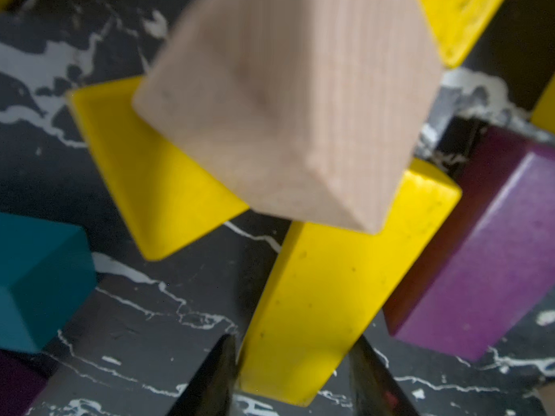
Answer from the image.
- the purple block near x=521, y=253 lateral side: Right.
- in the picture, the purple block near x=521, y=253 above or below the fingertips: Above.
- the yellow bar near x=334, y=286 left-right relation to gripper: Right.
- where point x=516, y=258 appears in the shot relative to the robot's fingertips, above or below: Above.
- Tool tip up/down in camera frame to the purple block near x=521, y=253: Up.
